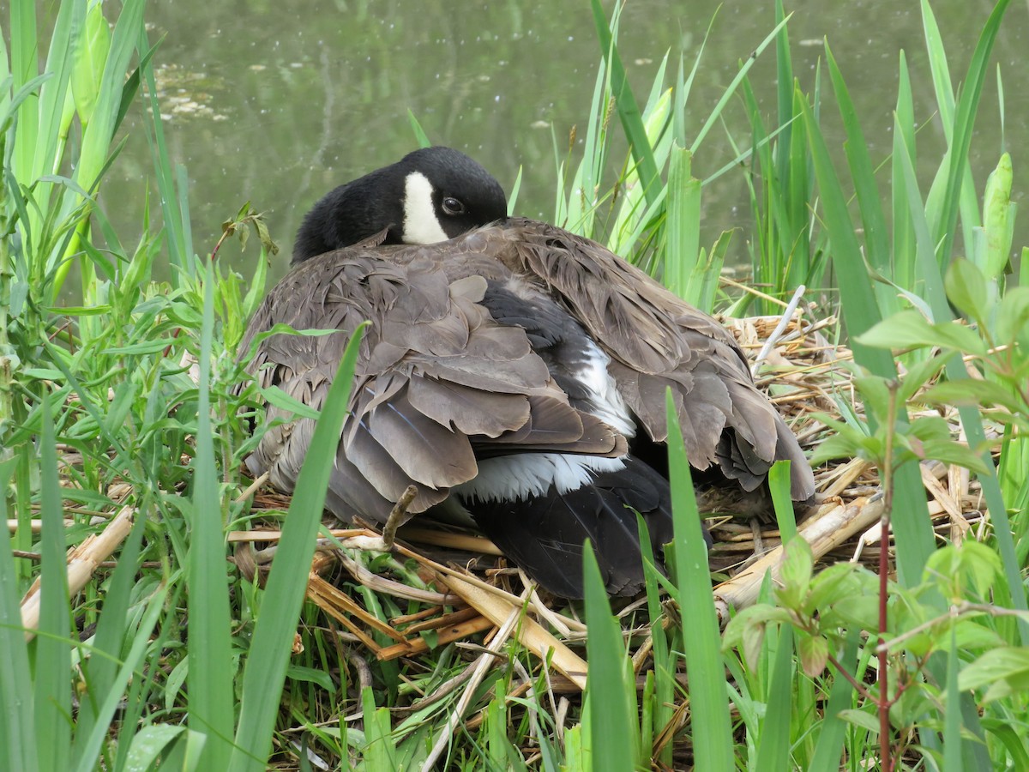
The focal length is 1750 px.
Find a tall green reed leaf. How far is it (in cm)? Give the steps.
Location: (863, 354)
Endpoints: (804, 103), (920, 576)
Size in the image = sqrt((920 - 804)^2 + (576 - 103)^2) = 487 px
True size ≈ 34.0 cm
Distance = focal length * true size / size in the image = 1750 * 34.0 / 487 = 122.2 cm
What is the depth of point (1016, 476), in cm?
159.1
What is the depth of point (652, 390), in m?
1.685
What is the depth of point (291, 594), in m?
1.174
